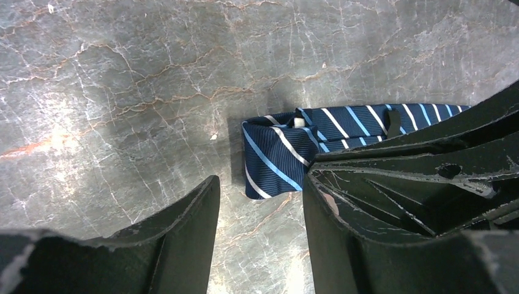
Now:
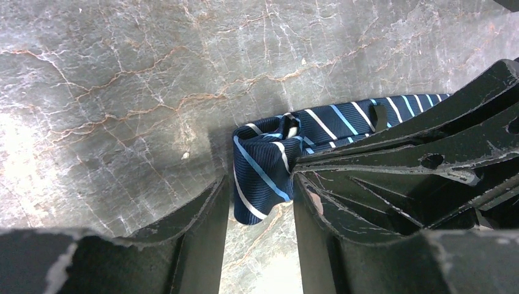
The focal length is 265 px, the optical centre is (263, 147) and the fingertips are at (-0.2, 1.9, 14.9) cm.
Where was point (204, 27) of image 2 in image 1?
[239, 31]
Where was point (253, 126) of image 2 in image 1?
[270, 118]
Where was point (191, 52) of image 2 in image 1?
[227, 51]
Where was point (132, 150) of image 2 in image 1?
[172, 128]
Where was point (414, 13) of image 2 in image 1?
[440, 25]
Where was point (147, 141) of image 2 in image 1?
[184, 122]
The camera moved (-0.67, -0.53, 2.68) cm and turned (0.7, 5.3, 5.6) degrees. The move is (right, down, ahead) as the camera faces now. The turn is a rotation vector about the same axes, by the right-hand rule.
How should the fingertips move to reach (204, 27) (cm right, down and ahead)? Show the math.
Same point in image 1: (239, 31)
Lens distortion: small
Corrected for the turn = (239, 31) rotated by (-0.7, -5.3, -5.6) degrees = (203, 37)
Parallax in y = 37 - 27 = 10 px
Pixels from centre = 37 - 147 = -110 px
Depth = (focal length · move down - pixels from centre · move ahead) / parallax = (265 · (-0.53) - (-110) · 2.68) / 10 = (-140.45 - (-294.8)) / 10 = 154.35 / 10 = 15.4 cm
Right of the camera = (x - centre x) · depth / focal length = (204 - 263) · 15.4 / 265 = -3.4 cm
Down from the camera = (y - centre y) · depth / focal length = (27 - 147) · 15.4 / 265 = -7.0 cm
Offset = (right, down, depth) - fingertips = (-3.4, -7.0, 15.4) - (-0.2, 1.9, 14.9) = (-3.2, -8.9, 0.5) cm
Between the fingers? no
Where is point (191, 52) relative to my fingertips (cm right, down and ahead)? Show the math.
Same point in image 1: (227, 51)
Lens distortion: small
Corrected for the turn = (227, 51) rotated by (-0.7, -5.3, -5.6) degrees = (193, 58)
Parallax in y = 58 - 52 = 6 px, too small to triangulate
Depth ≈ 14.4 cm
Right of the camera = (x - centre x) · depth / focal length = (191 - 263) · 14.4 / 265 = -3.9 cm
Down from the camera = (y - centre y) · depth / focal length = (52 - 147) · 14.4 / 265 = -5.2 cm
Offset = (right, down, depth) - fingertips = (-3.9, -5.2, 14.4) - (-0.2, 1.9, 14.9) = (-3.7, -7.1, -0.5) cm
Between the fingers? no
